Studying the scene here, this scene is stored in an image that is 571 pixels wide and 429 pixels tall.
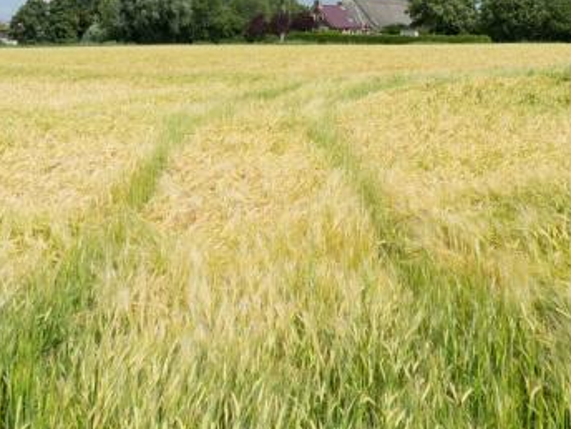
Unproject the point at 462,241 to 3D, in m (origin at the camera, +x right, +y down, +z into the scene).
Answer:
(1.02, 0.15, 3.50)

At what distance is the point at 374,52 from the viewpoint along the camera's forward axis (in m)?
33.1

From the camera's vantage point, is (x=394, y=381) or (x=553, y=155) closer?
(x=394, y=381)

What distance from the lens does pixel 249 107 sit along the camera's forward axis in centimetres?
1211

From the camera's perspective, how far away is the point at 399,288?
9.37ft

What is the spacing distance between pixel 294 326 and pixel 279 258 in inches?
32.0

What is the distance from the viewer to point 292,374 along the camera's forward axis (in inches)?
83.7

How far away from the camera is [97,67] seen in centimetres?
2703

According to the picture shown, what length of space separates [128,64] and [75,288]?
27665 millimetres

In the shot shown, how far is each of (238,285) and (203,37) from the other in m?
73.4

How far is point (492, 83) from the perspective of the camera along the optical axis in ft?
42.4

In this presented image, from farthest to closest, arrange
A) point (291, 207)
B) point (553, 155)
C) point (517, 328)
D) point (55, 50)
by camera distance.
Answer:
point (55, 50) > point (553, 155) > point (291, 207) > point (517, 328)

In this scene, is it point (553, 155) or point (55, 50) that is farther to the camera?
point (55, 50)

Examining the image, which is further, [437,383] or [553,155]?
[553,155]

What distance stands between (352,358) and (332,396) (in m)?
0.18

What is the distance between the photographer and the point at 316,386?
2091 mm

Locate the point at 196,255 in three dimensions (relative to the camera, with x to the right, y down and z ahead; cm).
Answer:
(-46, 20, 318)

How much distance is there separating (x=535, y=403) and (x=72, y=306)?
6.21ft

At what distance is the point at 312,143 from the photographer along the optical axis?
786cm

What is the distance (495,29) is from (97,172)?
75332mm

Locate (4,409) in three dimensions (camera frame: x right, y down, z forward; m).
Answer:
(-0.96, 0.66, 2.16)

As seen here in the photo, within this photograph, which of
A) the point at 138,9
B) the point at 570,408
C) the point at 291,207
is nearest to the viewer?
the point at 570,408

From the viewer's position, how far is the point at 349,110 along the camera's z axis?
37.5 ft
